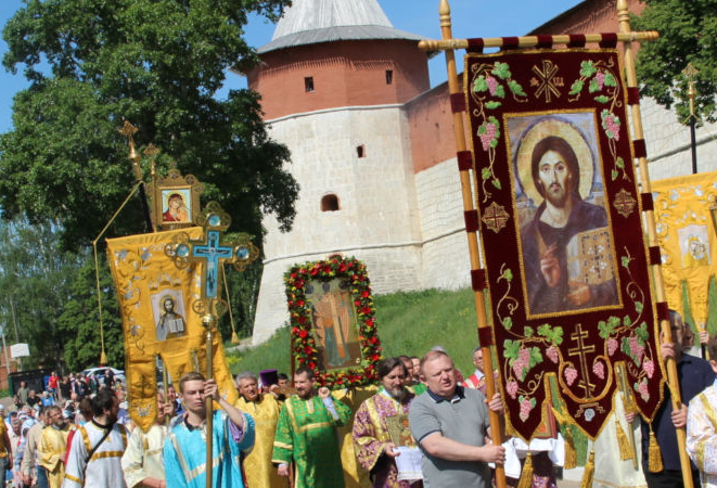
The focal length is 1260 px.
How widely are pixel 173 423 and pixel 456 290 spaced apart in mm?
38004

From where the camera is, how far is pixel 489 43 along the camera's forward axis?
7.47 m

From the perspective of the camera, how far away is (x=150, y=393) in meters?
12.3

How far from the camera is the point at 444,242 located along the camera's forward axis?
4894 centimetres

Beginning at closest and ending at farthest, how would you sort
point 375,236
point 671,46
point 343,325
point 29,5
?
point 343,325 < point 671,46 < point 29,5 < point 375,236

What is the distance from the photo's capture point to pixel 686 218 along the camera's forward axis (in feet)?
41.4

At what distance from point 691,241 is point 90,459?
20.6 feet

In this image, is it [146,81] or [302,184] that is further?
[302,184]

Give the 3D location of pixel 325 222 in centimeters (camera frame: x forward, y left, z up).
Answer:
(5058, 130, 84)

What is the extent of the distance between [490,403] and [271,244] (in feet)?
147

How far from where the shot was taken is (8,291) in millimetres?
73203

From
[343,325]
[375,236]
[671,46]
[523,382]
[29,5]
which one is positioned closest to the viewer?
[523,382]

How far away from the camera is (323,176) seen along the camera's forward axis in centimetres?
5038

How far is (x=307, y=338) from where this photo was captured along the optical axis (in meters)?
11.1

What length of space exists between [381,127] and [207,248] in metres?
39.8

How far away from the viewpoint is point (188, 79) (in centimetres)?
2934

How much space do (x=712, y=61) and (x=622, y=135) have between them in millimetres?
16544

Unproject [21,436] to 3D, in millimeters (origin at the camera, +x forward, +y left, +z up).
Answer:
(22120, 5943, -3394)

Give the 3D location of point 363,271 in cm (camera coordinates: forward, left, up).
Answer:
(1129, -5, -25)

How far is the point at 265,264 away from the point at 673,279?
132 feet

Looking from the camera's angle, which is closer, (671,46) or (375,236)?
(671,46)

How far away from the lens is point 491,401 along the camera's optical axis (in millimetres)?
7124

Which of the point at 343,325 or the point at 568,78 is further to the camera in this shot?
the point at 343,325
